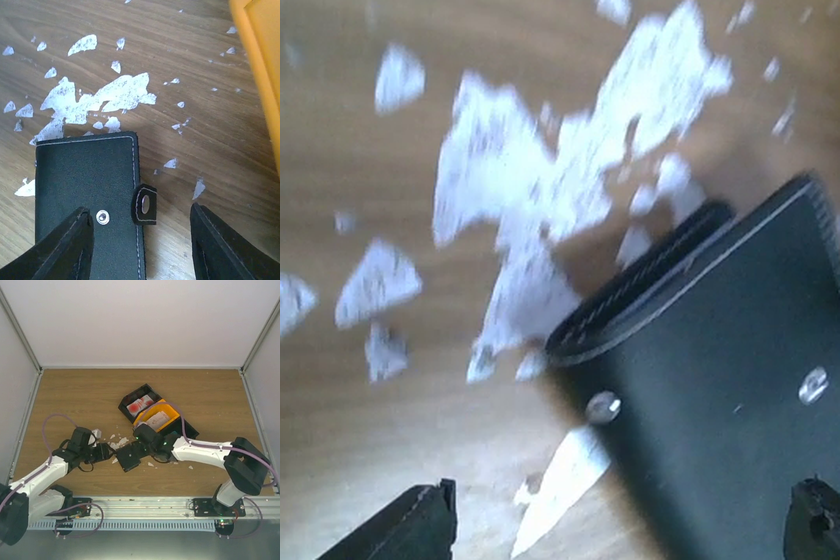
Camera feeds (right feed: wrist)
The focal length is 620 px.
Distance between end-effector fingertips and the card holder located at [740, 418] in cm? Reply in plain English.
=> Estimated at 6.2cm.
